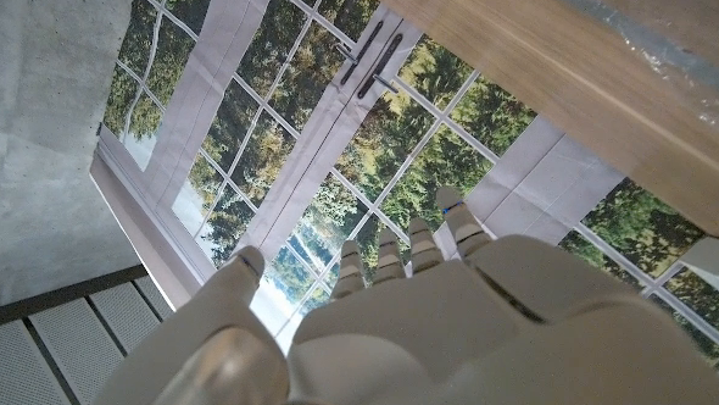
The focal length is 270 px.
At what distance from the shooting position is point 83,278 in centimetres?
122.9

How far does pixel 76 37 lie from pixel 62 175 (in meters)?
0.442

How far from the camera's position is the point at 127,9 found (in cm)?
74.1

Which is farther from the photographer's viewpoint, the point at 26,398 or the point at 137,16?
the point at 26,398

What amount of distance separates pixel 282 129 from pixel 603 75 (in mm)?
520

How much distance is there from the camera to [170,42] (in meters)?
0.698

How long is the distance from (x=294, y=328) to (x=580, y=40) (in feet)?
2.120

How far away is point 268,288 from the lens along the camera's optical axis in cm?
64.2

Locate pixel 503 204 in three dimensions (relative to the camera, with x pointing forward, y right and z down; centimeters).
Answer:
(47.7, 24.4, 0.4)

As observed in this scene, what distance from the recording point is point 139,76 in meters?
0.748

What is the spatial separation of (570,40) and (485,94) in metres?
0.225

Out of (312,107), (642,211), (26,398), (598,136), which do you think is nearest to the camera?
(598,136)

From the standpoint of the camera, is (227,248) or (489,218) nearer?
(489,218)

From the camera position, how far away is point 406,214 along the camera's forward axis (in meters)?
0.526

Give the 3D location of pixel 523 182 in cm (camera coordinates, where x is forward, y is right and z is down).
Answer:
(46.7, 26.9, -3.0)

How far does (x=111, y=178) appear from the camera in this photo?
82.1 cm

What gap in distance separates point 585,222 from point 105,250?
1.738 m

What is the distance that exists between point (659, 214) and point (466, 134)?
28.7cm

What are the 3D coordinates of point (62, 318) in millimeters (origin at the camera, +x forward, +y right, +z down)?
(1158, -1378, 496)

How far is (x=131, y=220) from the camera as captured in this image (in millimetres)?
795

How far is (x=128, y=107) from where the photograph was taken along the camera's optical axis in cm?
77.2

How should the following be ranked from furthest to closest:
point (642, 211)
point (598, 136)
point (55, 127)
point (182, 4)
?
point (55, 127) > point (182, 4) > point (642, 211) > point (598, 136)

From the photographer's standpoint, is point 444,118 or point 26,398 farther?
point 26,398
